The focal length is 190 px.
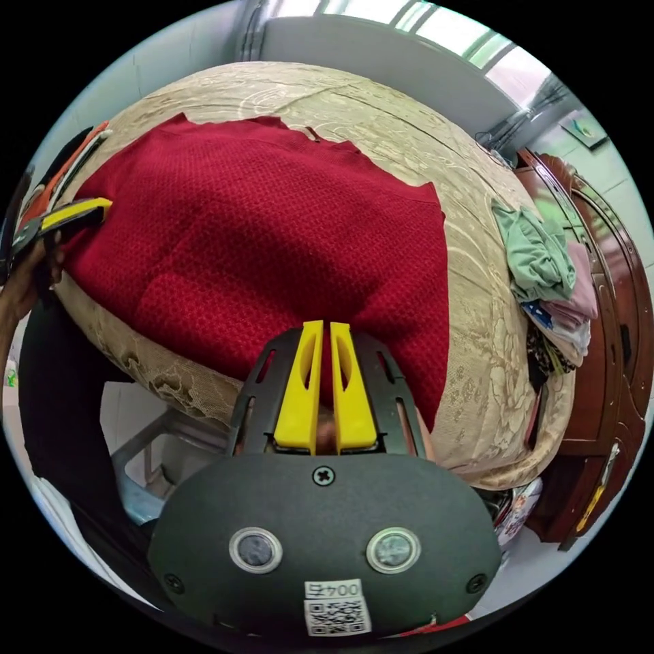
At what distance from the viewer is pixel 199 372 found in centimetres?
14.7

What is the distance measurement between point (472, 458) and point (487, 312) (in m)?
0.24

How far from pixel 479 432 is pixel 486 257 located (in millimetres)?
335

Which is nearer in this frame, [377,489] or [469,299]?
[377,489]

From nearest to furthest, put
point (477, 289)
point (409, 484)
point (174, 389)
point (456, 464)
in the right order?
point (409, 484)
point (174, 389)
point (456, 464)
point (477, 289)

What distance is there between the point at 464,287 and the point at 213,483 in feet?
1.14

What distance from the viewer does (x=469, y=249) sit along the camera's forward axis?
277 millimetres

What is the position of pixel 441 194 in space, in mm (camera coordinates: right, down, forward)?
(232, -283, 288)

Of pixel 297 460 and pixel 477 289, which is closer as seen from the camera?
pixel 297 460

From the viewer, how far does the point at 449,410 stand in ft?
0.65

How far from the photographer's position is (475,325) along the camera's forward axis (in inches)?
9.52

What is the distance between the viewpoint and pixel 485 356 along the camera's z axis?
0.24m

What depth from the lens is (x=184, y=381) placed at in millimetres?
146

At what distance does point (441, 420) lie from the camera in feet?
0.63

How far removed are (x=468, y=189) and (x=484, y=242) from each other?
0.19 metres

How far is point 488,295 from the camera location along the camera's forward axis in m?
0.27

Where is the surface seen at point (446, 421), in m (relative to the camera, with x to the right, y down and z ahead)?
(0.147, 0.110, 0.193)
